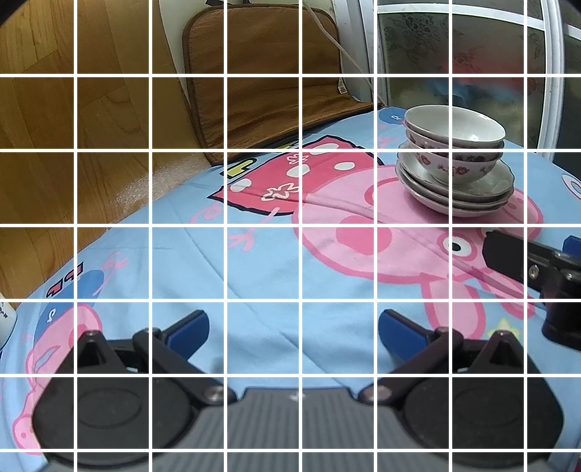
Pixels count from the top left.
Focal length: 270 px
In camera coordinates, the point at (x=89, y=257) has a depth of twenty-nine centimetres.
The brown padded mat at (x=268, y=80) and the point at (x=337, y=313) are forty-seven centimetres apart.
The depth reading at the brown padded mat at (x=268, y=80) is forty-five centimetres.
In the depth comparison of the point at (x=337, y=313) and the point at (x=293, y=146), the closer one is the point at (x=337, y=313).
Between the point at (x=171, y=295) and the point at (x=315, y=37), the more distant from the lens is the point at (x=315, y=37).
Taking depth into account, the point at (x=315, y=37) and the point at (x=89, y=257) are sixty centimetres apart.
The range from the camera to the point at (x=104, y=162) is thirty-four centimetres.
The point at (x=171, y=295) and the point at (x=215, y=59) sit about forty centimetres from each other.
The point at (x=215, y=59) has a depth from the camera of thirty-six centimetres.
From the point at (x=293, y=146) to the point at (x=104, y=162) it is thirty-one centimetres.
